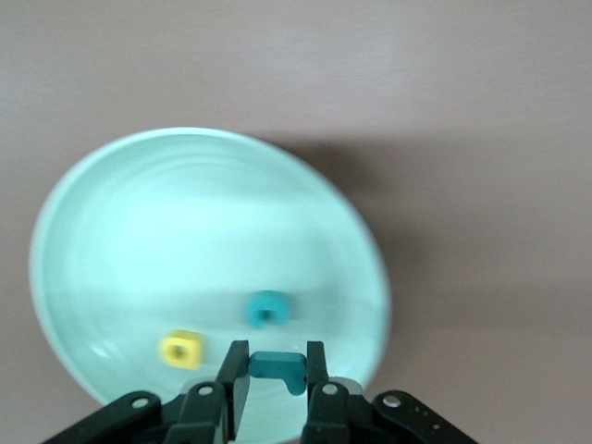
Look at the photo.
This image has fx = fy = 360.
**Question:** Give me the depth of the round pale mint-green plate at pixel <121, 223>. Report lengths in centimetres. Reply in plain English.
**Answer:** Somewhere near 20.5 centimeters.

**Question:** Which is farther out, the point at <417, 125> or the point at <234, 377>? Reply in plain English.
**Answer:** The farther one is the point at <417, 125>.

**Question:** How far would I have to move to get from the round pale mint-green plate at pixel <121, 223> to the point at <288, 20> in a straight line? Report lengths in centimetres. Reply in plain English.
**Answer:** 14.2 centimeters or so.

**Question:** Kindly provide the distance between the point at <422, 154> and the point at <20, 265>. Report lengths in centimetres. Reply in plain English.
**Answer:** Straight line: 25.6 centimeters.

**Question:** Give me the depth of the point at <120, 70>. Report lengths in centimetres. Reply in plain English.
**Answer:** Estimated at 18.8 centimeters.

